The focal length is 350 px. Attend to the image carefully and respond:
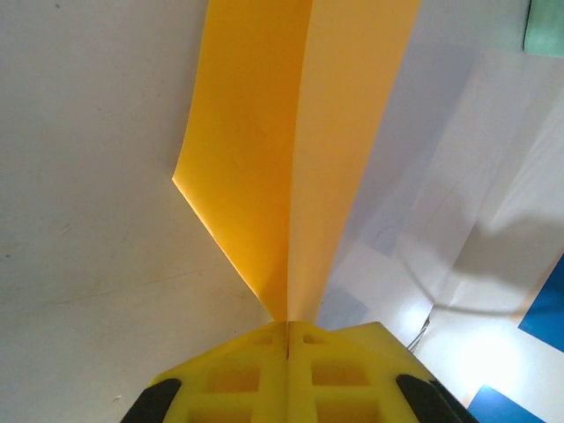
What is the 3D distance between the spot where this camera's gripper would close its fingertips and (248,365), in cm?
2.4

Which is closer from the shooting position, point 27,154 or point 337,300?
point 27,154

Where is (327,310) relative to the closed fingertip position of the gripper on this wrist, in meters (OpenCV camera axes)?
(0.027, 0.028, 0.125)

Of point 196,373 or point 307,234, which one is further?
point 307,234

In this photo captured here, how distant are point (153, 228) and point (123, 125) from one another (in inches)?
1.14

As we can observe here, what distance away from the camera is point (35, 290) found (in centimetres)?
7.5

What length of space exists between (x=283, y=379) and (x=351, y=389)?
12 mm

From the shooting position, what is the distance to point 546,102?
0.53 meters

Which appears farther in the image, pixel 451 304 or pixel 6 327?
pixel 451 304

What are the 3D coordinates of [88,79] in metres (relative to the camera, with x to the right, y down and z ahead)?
(-0.037, -0.025, 0.065)

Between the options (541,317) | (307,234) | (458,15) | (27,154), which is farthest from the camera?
(541,317)

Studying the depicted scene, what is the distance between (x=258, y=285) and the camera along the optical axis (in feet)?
0.39

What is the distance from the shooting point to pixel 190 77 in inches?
3.17

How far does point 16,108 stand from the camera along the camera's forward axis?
59 millimetres

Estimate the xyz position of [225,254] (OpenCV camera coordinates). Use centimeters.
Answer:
(-2.0, 1.5, 11.8)

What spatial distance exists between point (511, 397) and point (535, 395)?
0.122 feet

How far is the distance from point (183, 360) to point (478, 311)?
0.64 m

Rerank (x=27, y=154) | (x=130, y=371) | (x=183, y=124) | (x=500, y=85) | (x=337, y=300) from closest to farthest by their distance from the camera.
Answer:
1. (x=27, y=154)
2. (x=183, y=124)
3. (x=130, y=371)
4. (x=337, y=300)
5. (x=500, y=85)

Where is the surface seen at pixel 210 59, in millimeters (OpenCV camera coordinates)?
(-16, -34, 78)

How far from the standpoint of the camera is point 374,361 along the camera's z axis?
0.07 metres

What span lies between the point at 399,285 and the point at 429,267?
0.11 meters

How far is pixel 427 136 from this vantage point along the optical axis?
21.8 cm

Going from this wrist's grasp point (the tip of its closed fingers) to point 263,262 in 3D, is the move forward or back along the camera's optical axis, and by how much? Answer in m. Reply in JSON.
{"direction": "forward", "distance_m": 0.021}

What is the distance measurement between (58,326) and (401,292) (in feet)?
1.11

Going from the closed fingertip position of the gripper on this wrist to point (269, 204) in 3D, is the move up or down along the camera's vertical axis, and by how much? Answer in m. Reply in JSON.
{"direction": "up", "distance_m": 0.037}

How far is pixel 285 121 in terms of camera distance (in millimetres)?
100

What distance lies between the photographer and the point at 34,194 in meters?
0.07
